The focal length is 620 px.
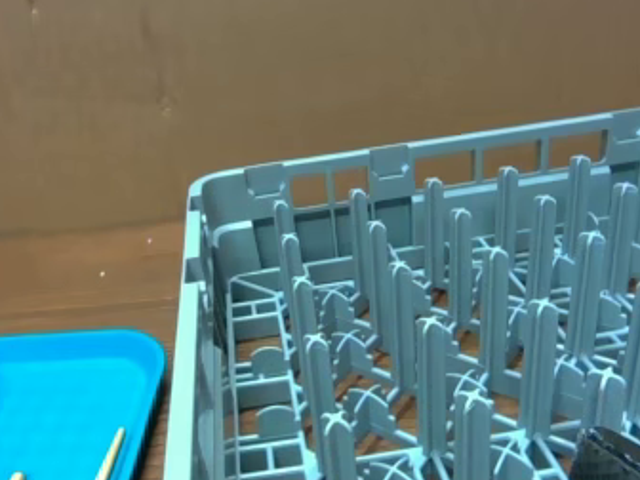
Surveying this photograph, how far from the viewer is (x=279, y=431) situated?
329 mm

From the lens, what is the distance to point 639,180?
459 millimetres

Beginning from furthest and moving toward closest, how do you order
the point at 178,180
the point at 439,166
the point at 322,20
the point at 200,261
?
the point at 178,180, the point at 322,20, the point at 439,166, the point at 200,261

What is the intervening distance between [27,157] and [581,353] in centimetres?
53.2

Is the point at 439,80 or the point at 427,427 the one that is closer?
the point at 427,427

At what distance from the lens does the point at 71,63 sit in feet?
1.86

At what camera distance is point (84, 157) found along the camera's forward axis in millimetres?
611

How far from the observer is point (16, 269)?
58.2cm

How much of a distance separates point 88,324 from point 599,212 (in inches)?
15.48

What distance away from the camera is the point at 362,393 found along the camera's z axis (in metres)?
0.33

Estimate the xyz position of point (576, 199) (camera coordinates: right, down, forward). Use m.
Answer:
(0.171, -0.028, 0.429)

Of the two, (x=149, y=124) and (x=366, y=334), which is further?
(x=149, y=124)

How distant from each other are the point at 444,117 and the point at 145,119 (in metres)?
0.29

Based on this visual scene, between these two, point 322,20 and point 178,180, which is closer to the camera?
point 322,20

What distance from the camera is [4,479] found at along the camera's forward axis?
0.33 m

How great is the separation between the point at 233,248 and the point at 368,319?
0.11 meters

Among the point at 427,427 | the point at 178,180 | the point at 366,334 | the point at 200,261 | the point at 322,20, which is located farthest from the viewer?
the point at 178,180

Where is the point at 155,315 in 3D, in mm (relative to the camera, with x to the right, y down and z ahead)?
(-132, 60, 484)

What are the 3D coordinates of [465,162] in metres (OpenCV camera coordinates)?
(0.114, -0.061, 0.498)

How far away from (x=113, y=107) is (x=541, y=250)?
0.41 m

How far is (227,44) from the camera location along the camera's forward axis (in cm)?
56.3

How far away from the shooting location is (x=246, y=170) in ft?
1.51

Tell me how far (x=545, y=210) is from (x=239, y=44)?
31.9 cm
